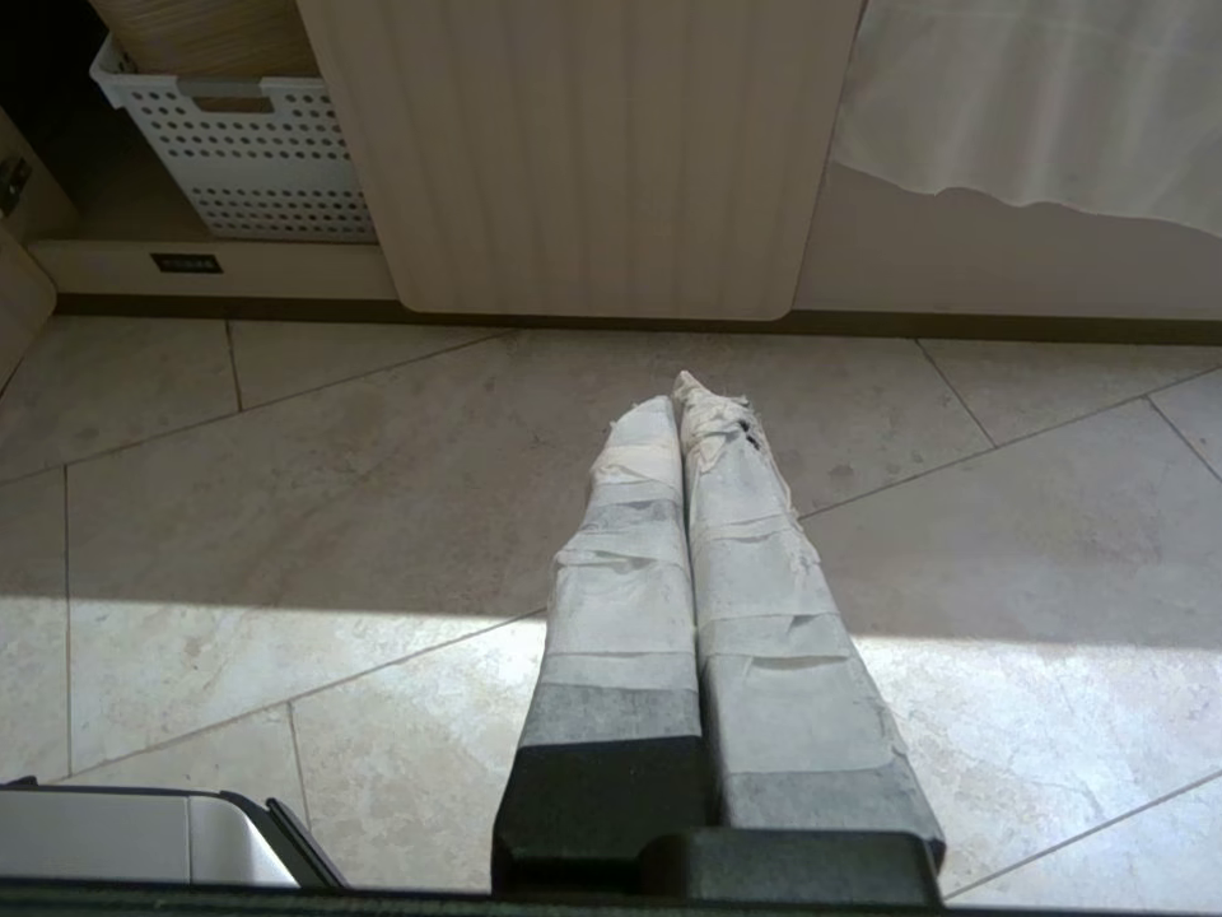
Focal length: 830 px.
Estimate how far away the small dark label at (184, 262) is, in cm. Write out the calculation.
Physical size ≈ 7.2 cm
Endpoints: (154, 262), (219, 264)
Size in pixels = √((219 - 154)² + (264 - 262)²) = 65 px
Depth = focal length · physical size / size in pixels = 830 · 7.2 / 65 = 91.9 cm
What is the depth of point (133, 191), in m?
0.970
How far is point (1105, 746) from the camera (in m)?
0.683
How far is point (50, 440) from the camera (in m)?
0.886
